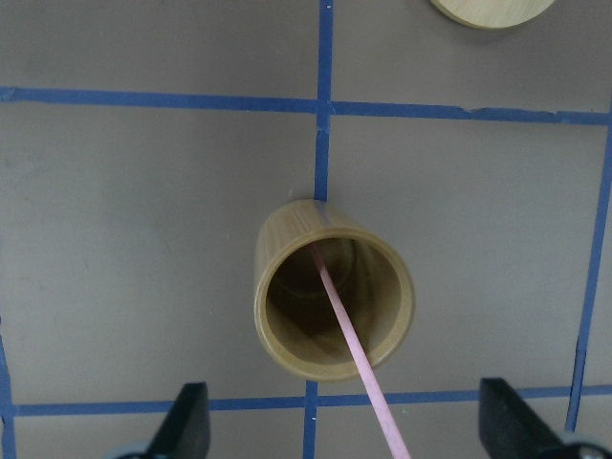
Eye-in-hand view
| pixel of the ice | Can't see any ice |
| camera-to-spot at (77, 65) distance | 30.5 centimeters |
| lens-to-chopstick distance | 23.4 centimeters |
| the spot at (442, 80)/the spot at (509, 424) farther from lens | The spot at (442, 80) |
